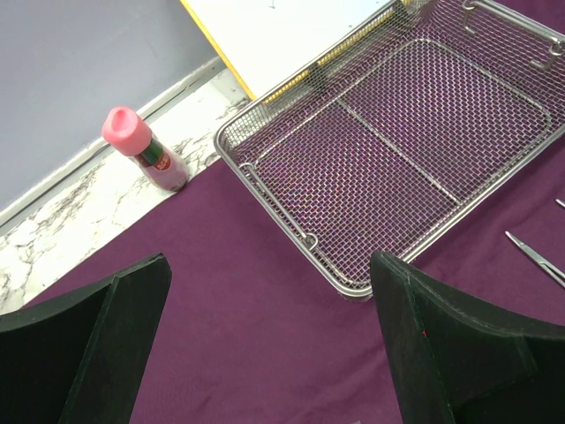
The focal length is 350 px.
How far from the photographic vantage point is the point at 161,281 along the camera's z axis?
139 millimetres

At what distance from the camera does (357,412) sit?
320mm

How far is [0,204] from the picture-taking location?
502 millimetres

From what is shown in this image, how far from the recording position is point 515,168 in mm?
310

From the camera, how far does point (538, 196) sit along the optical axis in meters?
0.36

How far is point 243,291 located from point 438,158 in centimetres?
27.2

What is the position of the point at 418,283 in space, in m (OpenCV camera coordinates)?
(0.040, 0.020, 0.103)

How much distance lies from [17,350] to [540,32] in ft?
1.59

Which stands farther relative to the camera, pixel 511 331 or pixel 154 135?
pixel 154 135

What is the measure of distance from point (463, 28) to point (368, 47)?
11.6 cm

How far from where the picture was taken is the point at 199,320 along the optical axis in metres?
0.38

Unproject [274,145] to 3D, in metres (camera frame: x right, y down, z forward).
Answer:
(-0.014, -0.093, 0.452)

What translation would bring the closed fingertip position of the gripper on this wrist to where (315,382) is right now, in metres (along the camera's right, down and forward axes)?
(0.036, 0.143, 0.187)

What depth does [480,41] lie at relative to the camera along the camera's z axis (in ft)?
1.37

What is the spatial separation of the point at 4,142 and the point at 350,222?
458 mm

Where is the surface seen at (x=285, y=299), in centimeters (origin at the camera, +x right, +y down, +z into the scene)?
(0.0, 9.0, 37.4)

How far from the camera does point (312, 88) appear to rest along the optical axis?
1.493 feet

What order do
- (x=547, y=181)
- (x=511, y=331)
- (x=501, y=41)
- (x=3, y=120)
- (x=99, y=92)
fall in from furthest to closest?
1. (x=99, y=92)
2. (x=3, y=120)
3. (x=501, y=41)
4. (x=547, y=181)
5. (x=511, y=331)

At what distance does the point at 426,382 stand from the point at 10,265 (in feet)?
1.84

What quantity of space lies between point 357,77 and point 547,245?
0.30m

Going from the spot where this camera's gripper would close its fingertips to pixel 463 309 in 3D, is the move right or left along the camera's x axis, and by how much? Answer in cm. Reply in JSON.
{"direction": "right", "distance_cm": 5.0}

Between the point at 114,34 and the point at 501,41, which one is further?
the point at 114,34

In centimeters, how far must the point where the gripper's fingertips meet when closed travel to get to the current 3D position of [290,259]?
24.3

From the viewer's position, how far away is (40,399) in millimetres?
71

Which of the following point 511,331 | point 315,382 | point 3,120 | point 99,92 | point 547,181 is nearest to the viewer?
point 511,331

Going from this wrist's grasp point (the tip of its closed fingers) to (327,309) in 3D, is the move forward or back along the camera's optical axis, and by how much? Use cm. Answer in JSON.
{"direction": "forward", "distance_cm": 21.2}

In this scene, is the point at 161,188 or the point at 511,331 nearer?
the point at 511,331
